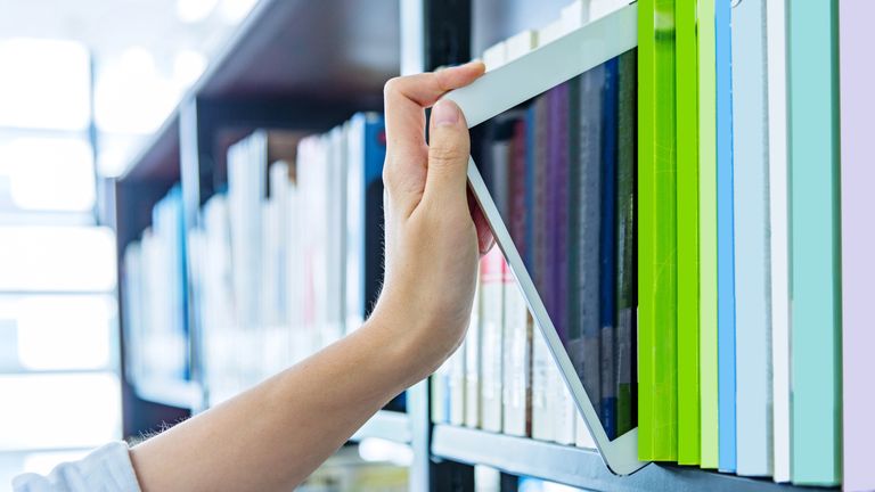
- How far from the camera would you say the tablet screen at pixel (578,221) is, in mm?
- 707 mm.
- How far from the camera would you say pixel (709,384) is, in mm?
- 637 mm.
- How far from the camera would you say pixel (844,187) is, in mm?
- 580 mm.
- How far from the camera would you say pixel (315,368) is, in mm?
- 736 mm.
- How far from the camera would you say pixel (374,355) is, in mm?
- 723 mm.
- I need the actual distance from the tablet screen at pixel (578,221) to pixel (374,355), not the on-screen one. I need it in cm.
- 11.8 cm.
